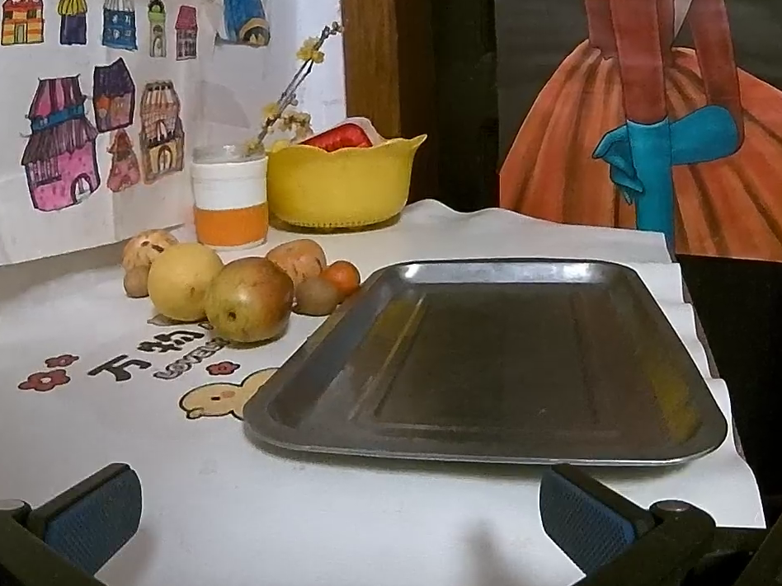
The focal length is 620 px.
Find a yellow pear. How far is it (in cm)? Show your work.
Position in the image: (186, 281)
Edges: (168, 318), (195, 243)
Span in pixels = sqrt((195 - 168)^2 + (318 - 243)^2) = 80 px
True span: about 5.4 cm
Depth = focal length * true span / span in pixels = 620 * 5.4 / 80 = 41.9 cm
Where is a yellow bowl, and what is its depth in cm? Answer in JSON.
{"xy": [342, 186], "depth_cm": 65.1}
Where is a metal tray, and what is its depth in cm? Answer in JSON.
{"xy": [487, 368], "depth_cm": 32.2}
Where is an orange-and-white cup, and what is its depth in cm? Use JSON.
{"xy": [231, 203], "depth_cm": 61.6}
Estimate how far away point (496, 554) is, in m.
0.183
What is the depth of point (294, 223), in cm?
70.1
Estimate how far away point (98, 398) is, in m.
0.303
